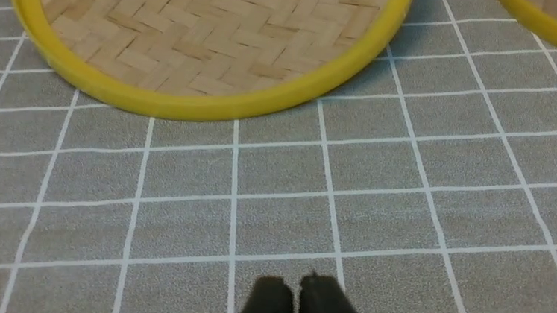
Looking through the camera, the point at (500, 311) is about 275 millimeters away.
The point at (80, 31) appears at a camera distance of 412 millimeters.
As far as I can tell, the point at (419, 286) is 285 millimeters from the camera.
The picture puts the point at (343, 38) at a depth of 402 millimeters.
The distance from the point at (343, 38) to the point at (185, 65) is 96 millimeters.
